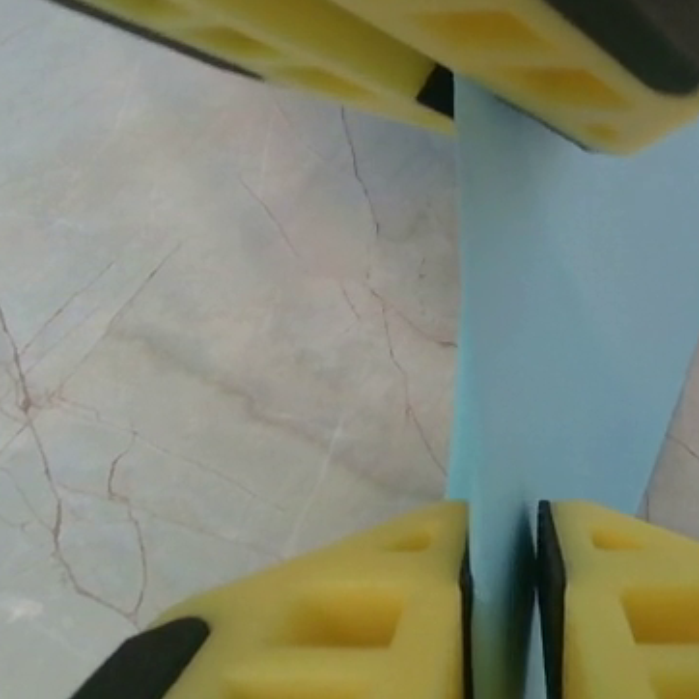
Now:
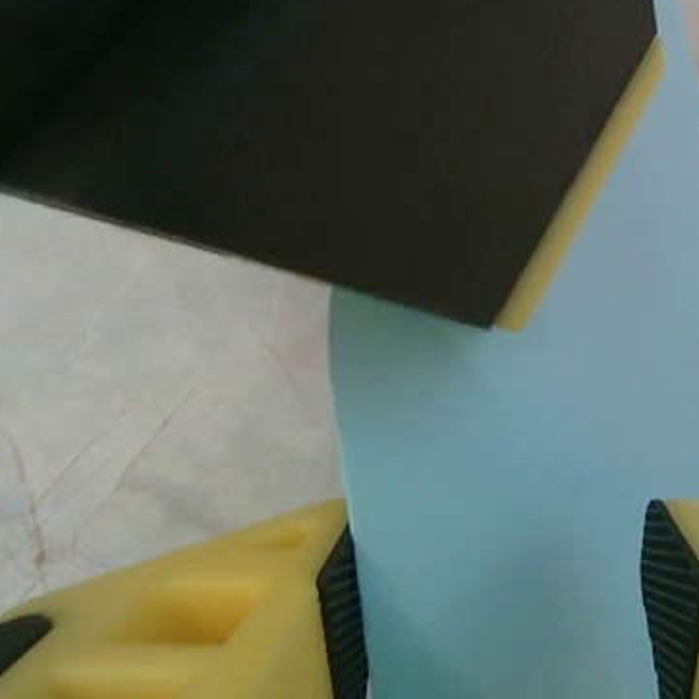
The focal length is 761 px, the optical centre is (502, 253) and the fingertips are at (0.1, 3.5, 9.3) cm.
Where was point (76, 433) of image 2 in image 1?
[59, 285]
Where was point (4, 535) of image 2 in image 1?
out of view
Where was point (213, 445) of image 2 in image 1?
[203, 295]
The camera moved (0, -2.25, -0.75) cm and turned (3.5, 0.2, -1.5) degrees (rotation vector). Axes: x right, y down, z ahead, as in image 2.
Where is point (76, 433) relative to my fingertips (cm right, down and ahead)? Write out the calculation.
Match in image 1: (59, 285)
Lens distortion: small
With the camera's turn undone = (59, 285) rotated by (-3.5, -0.2, 1.5) degrees = (52, 320)
Shift in y = 320 - 433 = -113 px
Pixels from centre = 320 - 253 = 67 px
Depth = (focal length × move down - pixels from centre × move ahead) / shift = (761 × (-2.25) - 67 × (-0.75)) / (-113) = (-1712.25 - (-50.25)) / (-113) = -1662 / (-113) = 14.7 cm
Right of the camera = (x - centre x) × depth / focal length = (76 - 502) × 14.7 / 761 = -8.2 cm
Down from the camera = (y - centre y) × depth / focal length = (433 - 253) × 14.7 / 761 = 3.5 cm
From the fingertips = (right, down, depth) - fingertips = (-8.2, 3.5, 14.7) - (0.1, 3.5, 9.3) = (-8.3, 0.0, 5.4) cm
Between the fingers? no
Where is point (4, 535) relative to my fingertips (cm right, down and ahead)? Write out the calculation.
Match in image 1: out of view, so can't triangulate
Depth ≈ 13.3 cm
Right of the camera = (x - centre x) × depth / focal length = (4 - 502) × 13.3 / 761 = -8.7 cm
Down from the camera = (y - centre y) × depth / focal length = (535 - 253) × 13.3 / 761 = 4.9 cm
From the fingertips = (right, down, depth) - fingertips = (-8.7, 4.9, 13.3) - (0.1, 3.5, 9.3) = (-8.8, 1.4, 4.0) cm
Between the fingers? no
